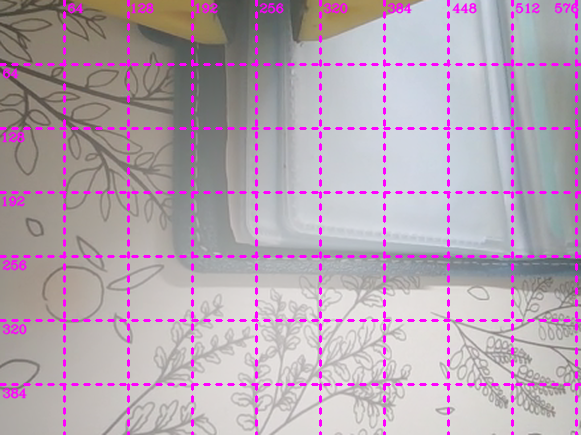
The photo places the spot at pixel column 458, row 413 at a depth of 110 mm.
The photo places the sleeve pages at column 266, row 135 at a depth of 89 mm.
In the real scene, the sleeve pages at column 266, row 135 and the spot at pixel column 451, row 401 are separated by 68 mm, point to point.
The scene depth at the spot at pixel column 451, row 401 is 110 mm.
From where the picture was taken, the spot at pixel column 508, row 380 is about 119 mm away.
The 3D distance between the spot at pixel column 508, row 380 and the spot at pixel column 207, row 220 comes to 80 mm.
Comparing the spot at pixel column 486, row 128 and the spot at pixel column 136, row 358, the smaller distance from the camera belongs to the spot at pixel column 136, row 358.
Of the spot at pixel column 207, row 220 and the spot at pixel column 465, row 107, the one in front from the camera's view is the spot at pixel column 207, row 220.
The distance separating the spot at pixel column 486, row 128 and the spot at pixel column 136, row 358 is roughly 89 mm.
